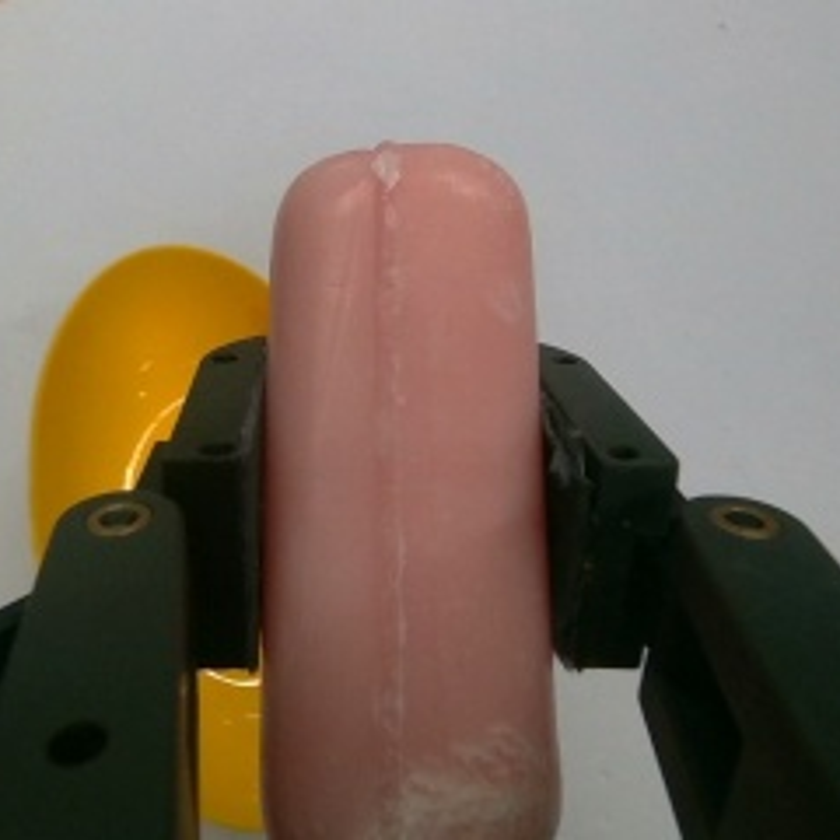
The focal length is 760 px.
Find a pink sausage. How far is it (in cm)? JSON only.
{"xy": [407, 509], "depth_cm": 7.2}
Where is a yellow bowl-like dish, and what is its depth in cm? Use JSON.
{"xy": [120, 397], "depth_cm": 18.3}
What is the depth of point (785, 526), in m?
0.073
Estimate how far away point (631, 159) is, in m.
0.267
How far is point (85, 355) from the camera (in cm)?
17.3
